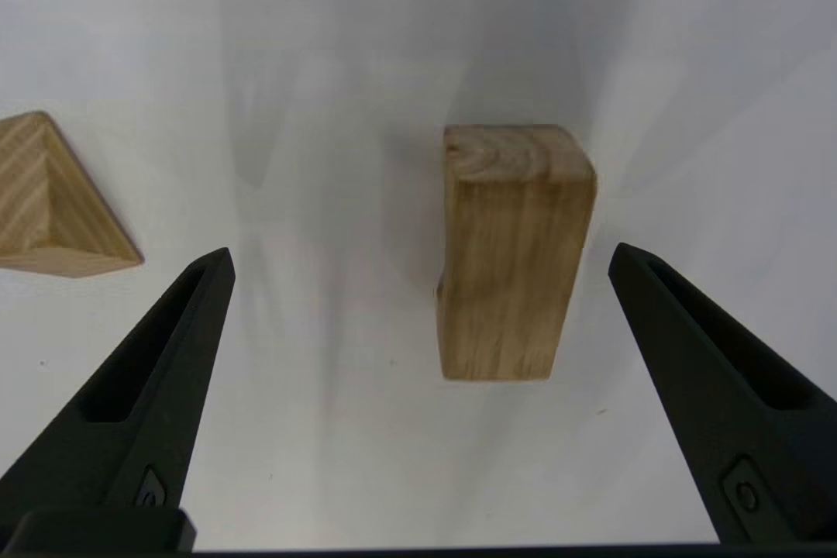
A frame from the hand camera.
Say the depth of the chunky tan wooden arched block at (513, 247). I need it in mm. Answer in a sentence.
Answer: The chunky tan wooden arched block at (513, 247) sits 108 millimeters from the camera.
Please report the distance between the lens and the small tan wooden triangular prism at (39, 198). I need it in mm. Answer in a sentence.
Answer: Along the camera's viewing axis, the small tan wooden triangular prism at (39, 198) is 121 millimeters out.
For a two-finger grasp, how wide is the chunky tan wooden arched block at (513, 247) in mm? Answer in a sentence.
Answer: Width-wise, the chunky tan wooden arched block at (513, 247) comes in at 30 millimeters.
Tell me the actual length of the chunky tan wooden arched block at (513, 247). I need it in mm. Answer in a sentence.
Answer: The longest side of the chunky tan wooden arched block at (513, 247) is approximately 66 millimeters.
